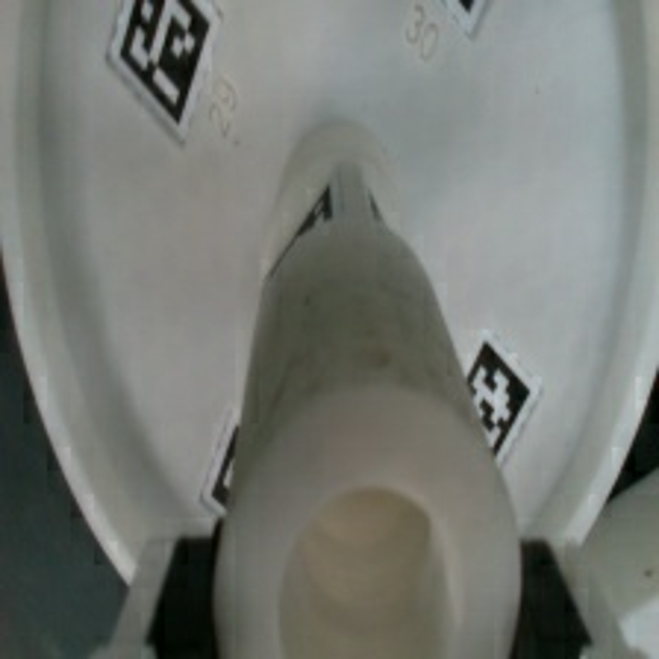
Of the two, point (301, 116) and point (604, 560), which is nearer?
point (301, 116)

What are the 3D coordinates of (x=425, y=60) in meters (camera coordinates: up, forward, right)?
(0.044, 0.139, 0.027)

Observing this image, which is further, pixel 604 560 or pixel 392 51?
pixel 604 560

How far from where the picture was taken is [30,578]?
0.189 meters

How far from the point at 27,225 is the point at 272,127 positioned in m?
0.077

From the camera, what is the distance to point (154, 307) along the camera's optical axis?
0.159 meters

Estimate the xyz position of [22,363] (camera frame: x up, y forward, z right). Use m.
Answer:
(-0.008, 0.167, -0.112)

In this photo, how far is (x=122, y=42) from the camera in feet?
0.458

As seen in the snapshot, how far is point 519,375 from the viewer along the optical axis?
0.161m

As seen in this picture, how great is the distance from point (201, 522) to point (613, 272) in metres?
0.153

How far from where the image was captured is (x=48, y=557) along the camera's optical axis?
0.612 ft

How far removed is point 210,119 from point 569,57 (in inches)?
4.26

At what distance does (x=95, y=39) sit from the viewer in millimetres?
139

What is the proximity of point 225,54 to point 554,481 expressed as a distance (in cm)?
14.0

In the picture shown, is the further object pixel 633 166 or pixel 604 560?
pixel 604 560

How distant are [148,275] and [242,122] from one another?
1.74 inches

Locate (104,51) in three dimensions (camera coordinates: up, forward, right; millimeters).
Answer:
(46, 140, -69)

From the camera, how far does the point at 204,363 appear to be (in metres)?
0.163

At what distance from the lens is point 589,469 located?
16.0cm

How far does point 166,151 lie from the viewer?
14.7cm

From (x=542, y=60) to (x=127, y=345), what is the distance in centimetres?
14.4
